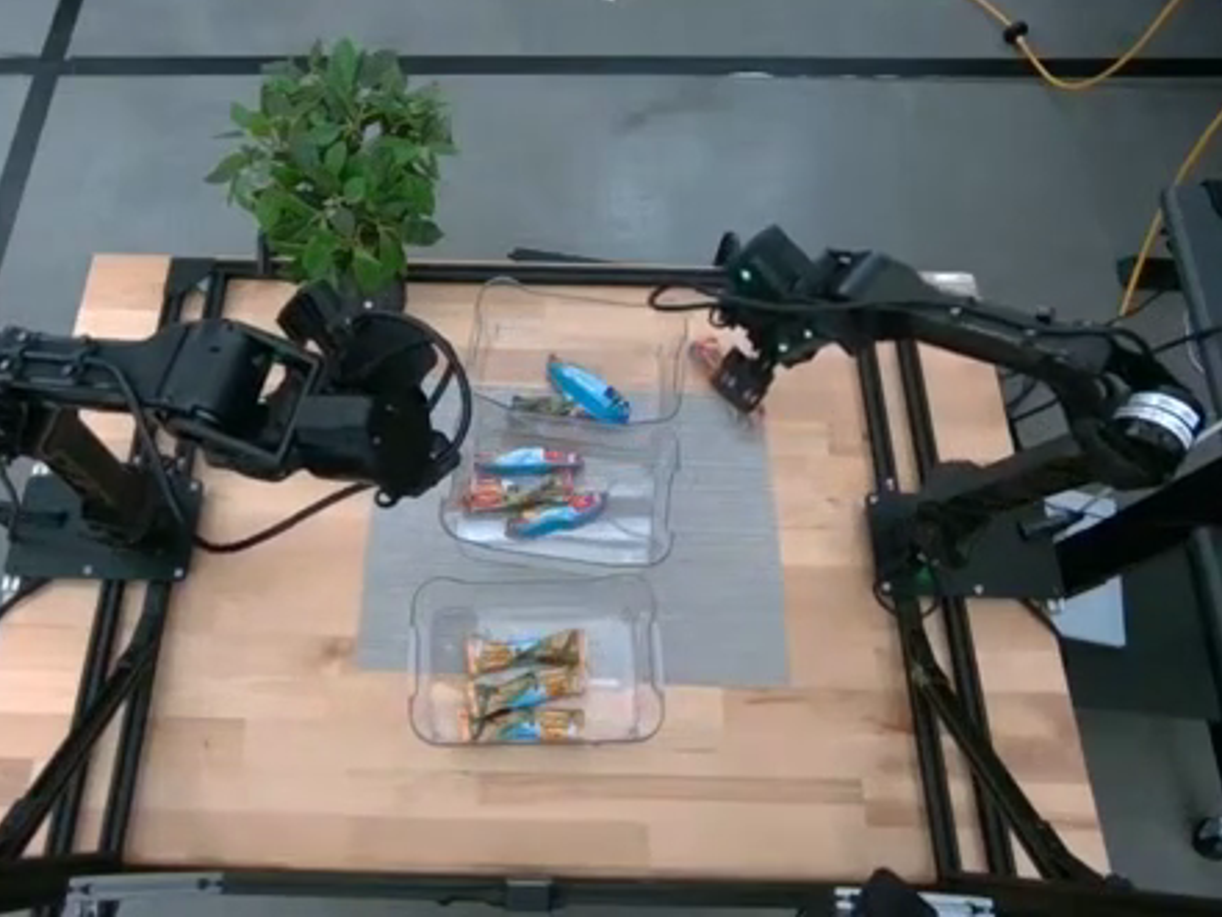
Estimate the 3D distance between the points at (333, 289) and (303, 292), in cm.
2.4
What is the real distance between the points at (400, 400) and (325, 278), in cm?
16.8
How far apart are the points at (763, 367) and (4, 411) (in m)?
0.72
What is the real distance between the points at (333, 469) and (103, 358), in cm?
16.9
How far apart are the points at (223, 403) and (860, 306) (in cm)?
55.2
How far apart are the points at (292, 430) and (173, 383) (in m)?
0.07
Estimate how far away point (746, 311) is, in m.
0.94
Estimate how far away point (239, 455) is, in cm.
54.4
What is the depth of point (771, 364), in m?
0.97
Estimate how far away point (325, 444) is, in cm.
54.9
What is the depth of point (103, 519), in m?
0.89
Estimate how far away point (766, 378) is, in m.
0.97
